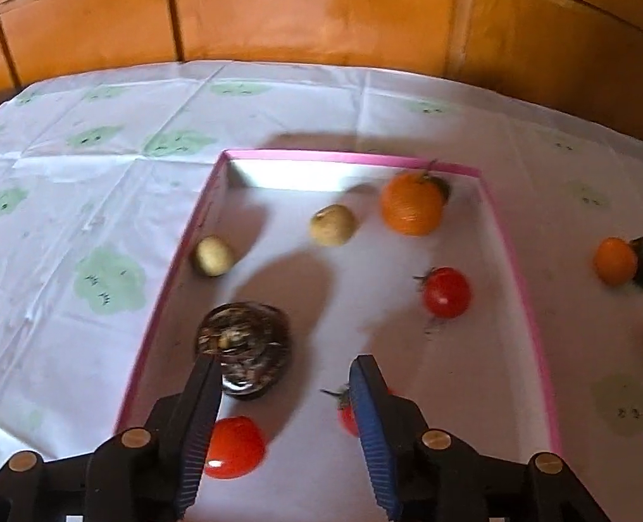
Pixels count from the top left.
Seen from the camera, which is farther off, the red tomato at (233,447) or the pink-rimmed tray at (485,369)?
The pink-rimmed tray.
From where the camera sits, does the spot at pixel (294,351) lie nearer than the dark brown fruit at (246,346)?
No.
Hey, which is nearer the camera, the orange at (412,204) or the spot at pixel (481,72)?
The orange at (412,204).
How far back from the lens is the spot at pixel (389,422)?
8.4 centimetres.
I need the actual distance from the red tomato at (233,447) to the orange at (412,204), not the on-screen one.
16.9 centimetres.
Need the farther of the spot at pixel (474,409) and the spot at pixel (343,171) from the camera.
The spot at pixel (343,171).
